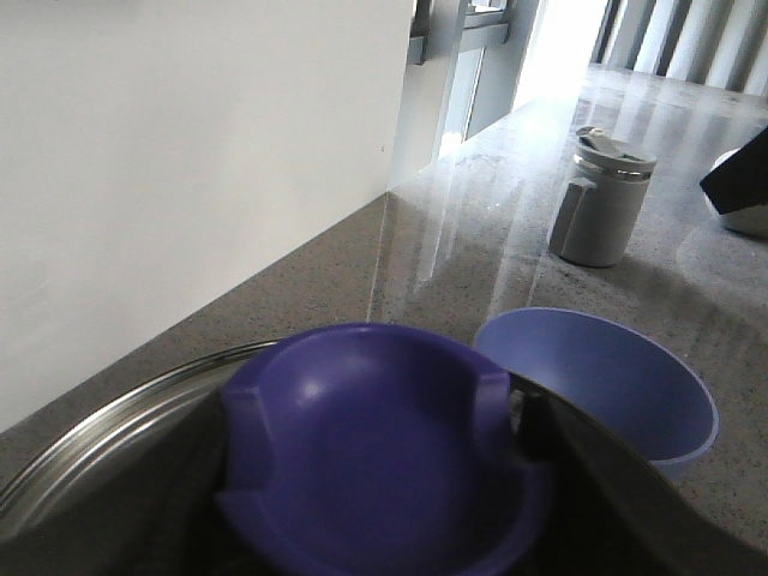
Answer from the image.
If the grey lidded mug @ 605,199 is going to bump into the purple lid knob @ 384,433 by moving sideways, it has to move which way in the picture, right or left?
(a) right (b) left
b
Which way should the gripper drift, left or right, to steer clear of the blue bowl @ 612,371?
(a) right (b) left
b
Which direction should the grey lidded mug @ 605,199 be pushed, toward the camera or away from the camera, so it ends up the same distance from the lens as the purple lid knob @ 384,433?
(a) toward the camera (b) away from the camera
a
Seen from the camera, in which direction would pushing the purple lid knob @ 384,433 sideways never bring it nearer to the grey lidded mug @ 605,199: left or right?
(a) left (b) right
a
